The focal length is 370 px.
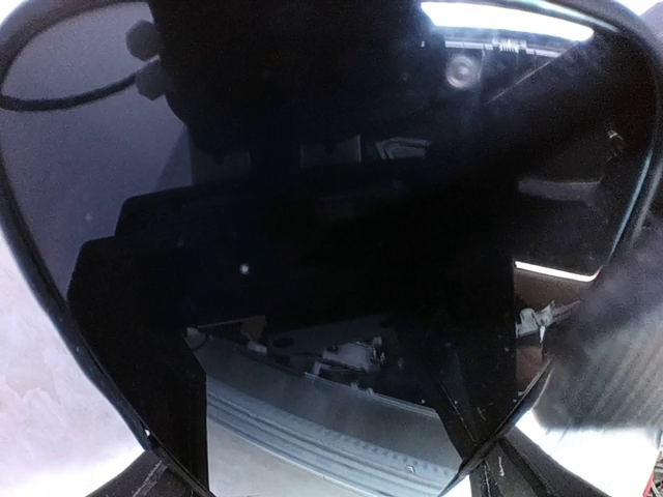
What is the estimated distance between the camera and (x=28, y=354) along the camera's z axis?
0.103 metres

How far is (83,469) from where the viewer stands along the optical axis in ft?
0.345

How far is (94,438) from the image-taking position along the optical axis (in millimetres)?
111

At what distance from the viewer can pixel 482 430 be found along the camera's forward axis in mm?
74

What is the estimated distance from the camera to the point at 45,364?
4.17 inches

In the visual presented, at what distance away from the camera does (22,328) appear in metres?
0.103

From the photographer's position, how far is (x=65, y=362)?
0.110 metres
